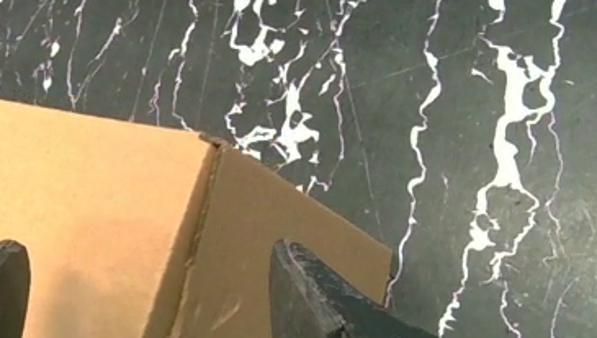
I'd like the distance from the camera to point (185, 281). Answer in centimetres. It's about 16.2 centimetres away.
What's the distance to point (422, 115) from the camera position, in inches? It's 13.2 inches away.
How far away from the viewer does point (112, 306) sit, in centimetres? Somewhere near 15.7 centimetres.
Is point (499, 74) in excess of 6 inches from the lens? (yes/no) Yes.
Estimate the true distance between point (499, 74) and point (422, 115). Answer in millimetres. 36 millimetres
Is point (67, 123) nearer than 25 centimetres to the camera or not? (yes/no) Yes.
